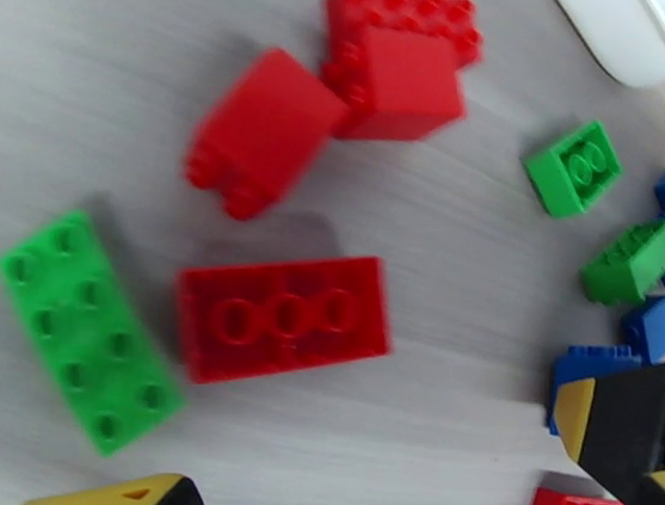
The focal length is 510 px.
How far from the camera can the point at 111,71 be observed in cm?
15.2

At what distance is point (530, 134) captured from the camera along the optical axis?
9.23 inches

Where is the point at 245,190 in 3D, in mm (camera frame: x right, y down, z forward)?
(-26, -18, 145)

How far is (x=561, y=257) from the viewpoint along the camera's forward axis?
0.233 meters

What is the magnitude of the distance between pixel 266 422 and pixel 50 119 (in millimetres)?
125

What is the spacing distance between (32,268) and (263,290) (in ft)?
0.234

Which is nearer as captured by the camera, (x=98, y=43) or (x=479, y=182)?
(x=98, y=43)

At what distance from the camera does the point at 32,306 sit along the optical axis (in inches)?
4.69

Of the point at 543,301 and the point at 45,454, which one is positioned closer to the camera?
the point at 45,454

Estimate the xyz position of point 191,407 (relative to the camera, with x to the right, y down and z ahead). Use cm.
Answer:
(-4.6, 4.8, 15.0)

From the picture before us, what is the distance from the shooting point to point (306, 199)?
6.98 inches

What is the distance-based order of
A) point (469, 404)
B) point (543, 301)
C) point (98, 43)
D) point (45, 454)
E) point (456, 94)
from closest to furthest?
point (45, 454)
point (98, 43)
point (456, 94)
point (469, 404)
point (543, 301)

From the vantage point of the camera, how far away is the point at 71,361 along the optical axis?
0.121 m

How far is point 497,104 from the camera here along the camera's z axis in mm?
227

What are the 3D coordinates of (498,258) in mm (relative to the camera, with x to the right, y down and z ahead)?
(73, 2, 213)

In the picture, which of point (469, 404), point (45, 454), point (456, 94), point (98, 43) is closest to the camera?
point (45, 454)

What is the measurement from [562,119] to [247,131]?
0.188m

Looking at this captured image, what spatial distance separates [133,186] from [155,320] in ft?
0.141

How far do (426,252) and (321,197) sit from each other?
48mm

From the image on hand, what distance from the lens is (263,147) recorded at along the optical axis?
0.142 meters

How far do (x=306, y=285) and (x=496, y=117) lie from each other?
13.2 centimetres

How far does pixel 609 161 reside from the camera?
0.228 m

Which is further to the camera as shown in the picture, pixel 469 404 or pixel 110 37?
pixel 469 404
